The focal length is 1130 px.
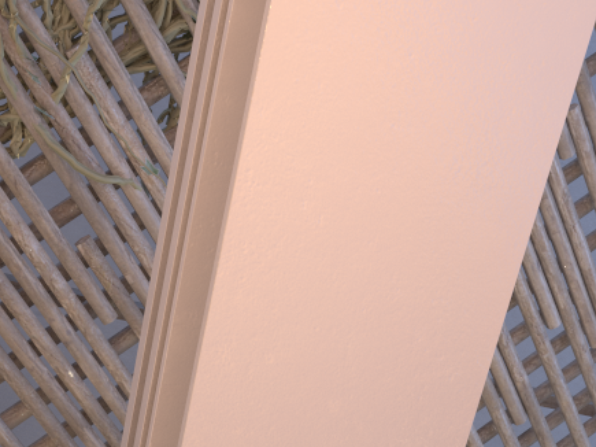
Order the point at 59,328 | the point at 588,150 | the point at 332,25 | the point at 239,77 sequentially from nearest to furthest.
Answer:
1. the point at 332,25
2. the point at 239,77
3. the point at 59,328
4. the point at 588,150

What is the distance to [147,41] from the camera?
2135 millimetres

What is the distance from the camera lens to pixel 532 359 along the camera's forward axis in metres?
2.58

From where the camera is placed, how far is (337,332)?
0.58 m

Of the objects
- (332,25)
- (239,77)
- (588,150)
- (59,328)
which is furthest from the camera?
(588,150)

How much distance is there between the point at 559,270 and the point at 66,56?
1037 millimetres

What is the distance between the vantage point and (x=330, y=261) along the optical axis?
57 centimetres

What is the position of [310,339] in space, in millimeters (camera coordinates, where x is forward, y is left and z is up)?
(576, -5, -53)

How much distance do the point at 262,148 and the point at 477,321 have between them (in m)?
0.13

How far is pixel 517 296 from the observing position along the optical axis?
2471 millimetres

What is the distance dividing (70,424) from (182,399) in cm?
159

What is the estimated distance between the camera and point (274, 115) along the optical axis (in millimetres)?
559

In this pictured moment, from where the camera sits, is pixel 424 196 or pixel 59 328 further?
pixel 59 328

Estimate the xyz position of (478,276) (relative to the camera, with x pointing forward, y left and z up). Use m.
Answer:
(0.59, -0.09, -0.02)

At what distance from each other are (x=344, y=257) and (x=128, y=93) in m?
1.60

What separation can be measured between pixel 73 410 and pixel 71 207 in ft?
1.13

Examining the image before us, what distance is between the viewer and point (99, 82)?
2.11 m

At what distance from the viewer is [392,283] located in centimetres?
58

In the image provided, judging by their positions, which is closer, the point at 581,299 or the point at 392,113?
the point at 392,113

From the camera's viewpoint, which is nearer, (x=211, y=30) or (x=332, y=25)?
(x=332, y=25)

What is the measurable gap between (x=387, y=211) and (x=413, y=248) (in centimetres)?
2

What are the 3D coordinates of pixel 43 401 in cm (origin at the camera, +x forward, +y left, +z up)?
(215, 47, -31)

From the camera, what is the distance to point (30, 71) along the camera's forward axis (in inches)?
81.6
